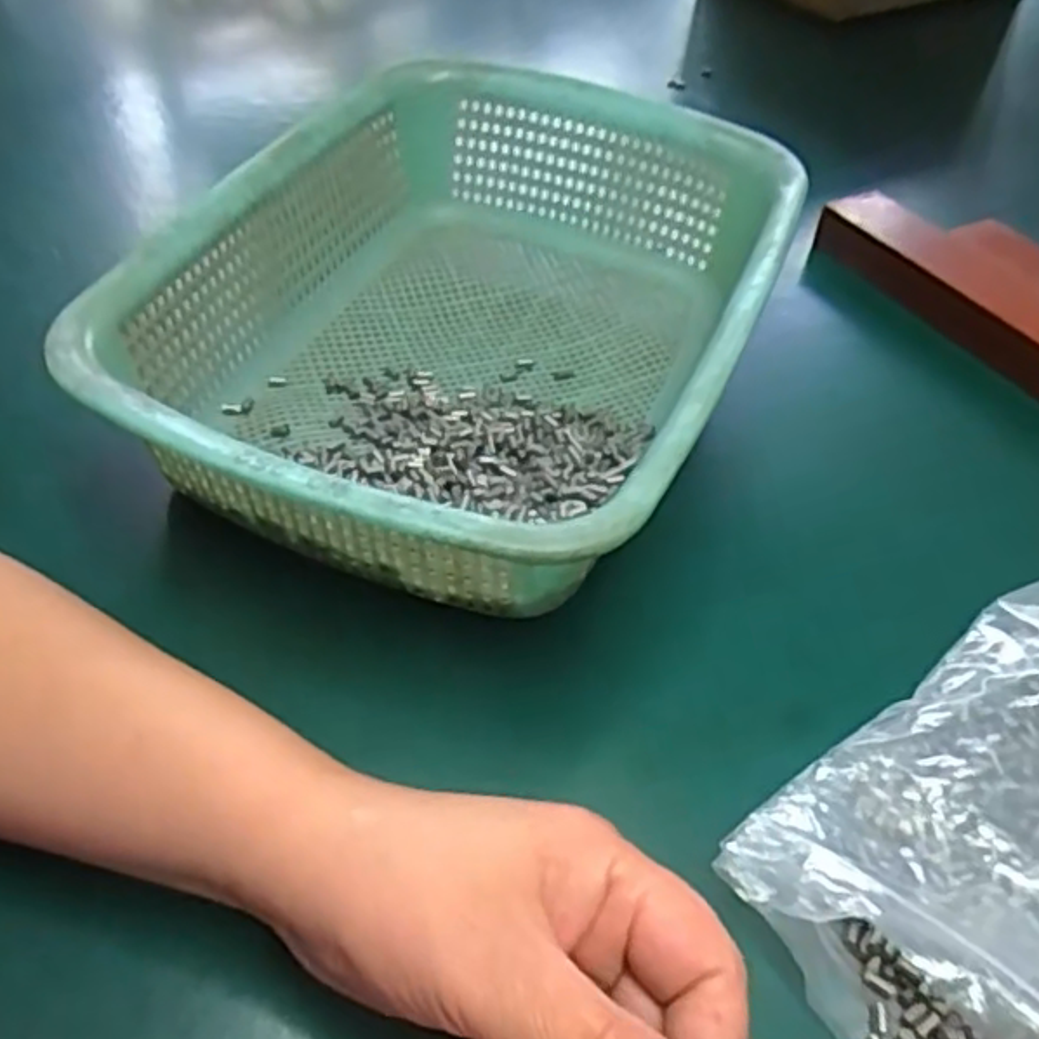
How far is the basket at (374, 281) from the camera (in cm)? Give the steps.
Edges: (125, 257), (651, 520)
Physical size ≈ 24.9 cm
Apparent size = √((651 - 125)² + (520 - 257)²) = 588 px
Focal length ≈ 980 px
Depth = focal length · physical size / apparent size = 980 · 24.9 / 588 = 41.5 cm
